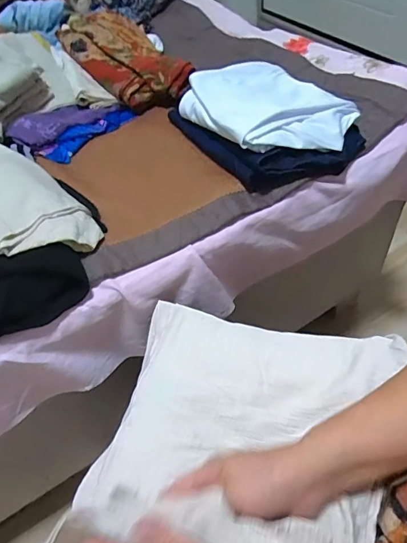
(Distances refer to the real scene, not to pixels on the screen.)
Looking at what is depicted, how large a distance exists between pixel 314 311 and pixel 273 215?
0.515 meters

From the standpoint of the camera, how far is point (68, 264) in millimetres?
494

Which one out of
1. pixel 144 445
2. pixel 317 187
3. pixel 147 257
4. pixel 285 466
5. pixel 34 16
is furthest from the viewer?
pixel 34 16

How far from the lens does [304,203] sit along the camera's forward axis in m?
0.581

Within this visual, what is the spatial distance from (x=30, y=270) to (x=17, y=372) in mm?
122

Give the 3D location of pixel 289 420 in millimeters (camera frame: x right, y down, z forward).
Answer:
(83, 144, 409)

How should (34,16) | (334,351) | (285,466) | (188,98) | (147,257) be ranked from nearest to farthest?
(285,466), (334,351), (147,257), (188,98), (34,16)

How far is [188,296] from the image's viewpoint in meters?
0.563

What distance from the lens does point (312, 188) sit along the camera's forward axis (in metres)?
0.573

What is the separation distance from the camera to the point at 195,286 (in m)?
0.554

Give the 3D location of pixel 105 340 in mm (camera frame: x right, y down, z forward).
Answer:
(-128, 90, 550)

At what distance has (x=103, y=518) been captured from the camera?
0.326 metres

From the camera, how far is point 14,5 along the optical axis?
86.1 cm

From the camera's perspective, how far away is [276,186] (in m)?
0.563

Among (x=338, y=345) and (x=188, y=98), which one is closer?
(x=338, y=345)

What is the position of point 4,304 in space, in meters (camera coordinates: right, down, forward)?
(-0.214, 0.036, 0.454)

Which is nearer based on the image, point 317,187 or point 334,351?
point 334,351

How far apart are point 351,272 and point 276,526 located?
786mm

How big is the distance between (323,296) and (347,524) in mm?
709

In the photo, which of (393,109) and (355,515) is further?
(393,109)

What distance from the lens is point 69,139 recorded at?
715 mm

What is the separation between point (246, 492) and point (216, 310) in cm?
29.7

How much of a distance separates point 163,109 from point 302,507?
24.80 inches
